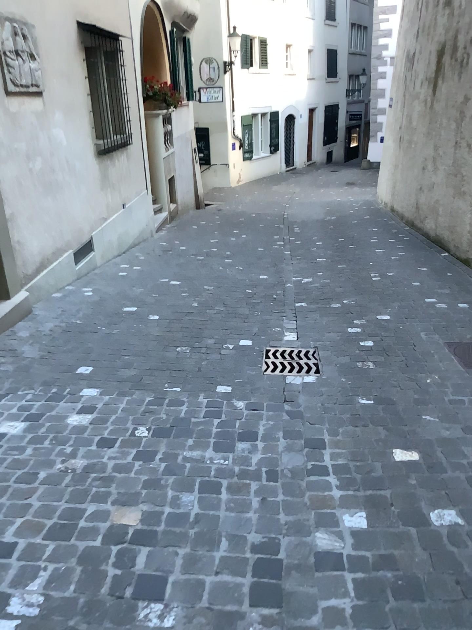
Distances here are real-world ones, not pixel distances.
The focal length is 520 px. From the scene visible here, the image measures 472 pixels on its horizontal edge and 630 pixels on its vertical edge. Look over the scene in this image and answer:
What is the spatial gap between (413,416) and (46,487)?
176 centimetres

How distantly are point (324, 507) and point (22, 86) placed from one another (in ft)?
14.1

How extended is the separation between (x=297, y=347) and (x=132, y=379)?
122cm

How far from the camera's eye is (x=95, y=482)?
7.05 ft

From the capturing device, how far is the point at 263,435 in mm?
2541

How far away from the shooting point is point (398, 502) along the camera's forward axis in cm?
200

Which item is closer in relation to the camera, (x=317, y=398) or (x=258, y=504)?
(x=258, y=504)

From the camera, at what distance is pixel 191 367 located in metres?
3.41

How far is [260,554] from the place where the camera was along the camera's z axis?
1.77 metres

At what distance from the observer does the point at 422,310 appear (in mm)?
4406

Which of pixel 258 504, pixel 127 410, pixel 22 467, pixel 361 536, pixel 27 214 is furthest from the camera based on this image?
pixel 27 214

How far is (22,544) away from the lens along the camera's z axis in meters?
1.80

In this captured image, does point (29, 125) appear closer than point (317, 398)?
No

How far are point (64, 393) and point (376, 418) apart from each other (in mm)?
1731

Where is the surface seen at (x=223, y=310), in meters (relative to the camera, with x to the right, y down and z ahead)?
(-0.10, 0.02, 4.58)

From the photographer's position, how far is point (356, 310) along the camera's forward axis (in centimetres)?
452

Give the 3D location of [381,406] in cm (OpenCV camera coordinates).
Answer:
(78, 52, 281)

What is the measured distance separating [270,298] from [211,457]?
8.98 ft

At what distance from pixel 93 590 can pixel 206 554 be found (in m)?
0.37

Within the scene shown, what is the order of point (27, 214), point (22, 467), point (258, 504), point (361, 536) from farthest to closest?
point (27, 214) > point (22, 467) > point (258, 504) > point (361, 536)

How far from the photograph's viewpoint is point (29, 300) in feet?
16.0

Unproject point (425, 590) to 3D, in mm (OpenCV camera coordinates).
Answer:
(580, 860, 1599)
